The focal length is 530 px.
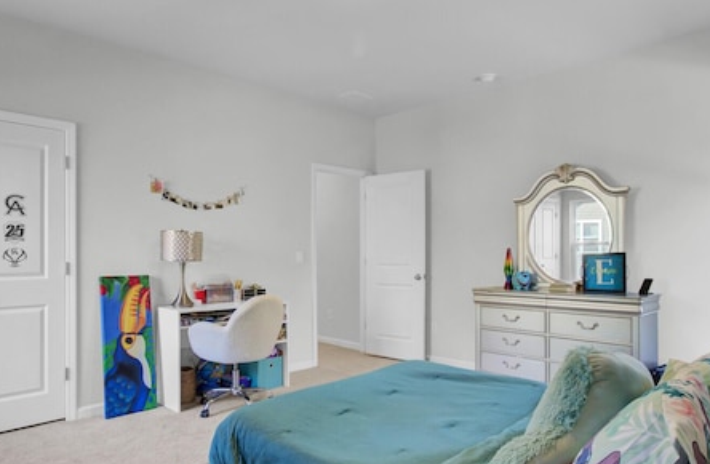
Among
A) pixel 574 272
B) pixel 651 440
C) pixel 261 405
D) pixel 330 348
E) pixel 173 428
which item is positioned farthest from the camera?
pixel 330 348

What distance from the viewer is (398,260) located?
5529 mm

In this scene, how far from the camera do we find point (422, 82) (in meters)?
4.70

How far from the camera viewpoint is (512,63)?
426 cm

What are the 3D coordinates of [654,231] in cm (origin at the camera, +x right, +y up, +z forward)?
(221, 1, 395)

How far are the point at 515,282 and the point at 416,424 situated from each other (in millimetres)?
2655

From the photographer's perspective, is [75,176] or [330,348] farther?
[330,348]

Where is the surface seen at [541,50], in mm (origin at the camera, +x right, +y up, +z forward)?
(1399, 1365, 3999)

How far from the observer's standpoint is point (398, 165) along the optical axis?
224 inches

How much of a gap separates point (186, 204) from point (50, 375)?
61.4 inches

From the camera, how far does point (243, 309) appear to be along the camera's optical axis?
365cm

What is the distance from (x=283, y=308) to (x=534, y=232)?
224cm

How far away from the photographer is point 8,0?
10.4 ft

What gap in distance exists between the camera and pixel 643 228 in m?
4.01

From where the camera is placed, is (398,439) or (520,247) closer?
(398,439)

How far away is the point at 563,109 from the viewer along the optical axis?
446 centimetres

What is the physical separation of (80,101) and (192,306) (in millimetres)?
1678

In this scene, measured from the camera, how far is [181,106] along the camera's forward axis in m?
4.27

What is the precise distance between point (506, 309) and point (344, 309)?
108 inches

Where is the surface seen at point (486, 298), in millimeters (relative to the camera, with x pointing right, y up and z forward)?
(1035, -522, 4183)

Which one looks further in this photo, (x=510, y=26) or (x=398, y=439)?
(x=510, y=26)

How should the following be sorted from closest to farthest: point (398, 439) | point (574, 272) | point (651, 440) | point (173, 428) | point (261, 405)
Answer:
point (651, 440) < point (398, 439) < point (261, 405) < point (173, 428) < point (574, 272)

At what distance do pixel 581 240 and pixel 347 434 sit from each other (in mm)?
3130
